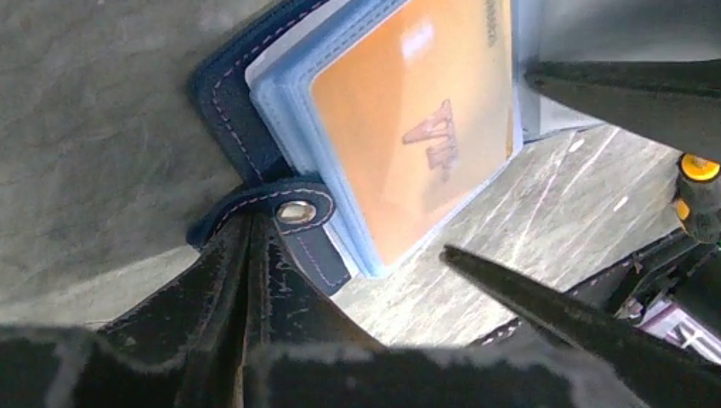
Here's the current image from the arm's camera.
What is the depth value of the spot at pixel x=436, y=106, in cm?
It's about 15.0 centimeters away.
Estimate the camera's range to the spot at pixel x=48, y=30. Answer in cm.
Depth: 8.9 centimeters.
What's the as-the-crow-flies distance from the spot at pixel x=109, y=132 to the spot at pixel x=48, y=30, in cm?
I'd say 2.5 centimeters.
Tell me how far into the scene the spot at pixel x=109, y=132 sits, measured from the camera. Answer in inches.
Estimated at 4.3 inches.
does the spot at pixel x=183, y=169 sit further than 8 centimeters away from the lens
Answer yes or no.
yes
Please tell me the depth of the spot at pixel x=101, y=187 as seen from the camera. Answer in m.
About 0.117 meters.
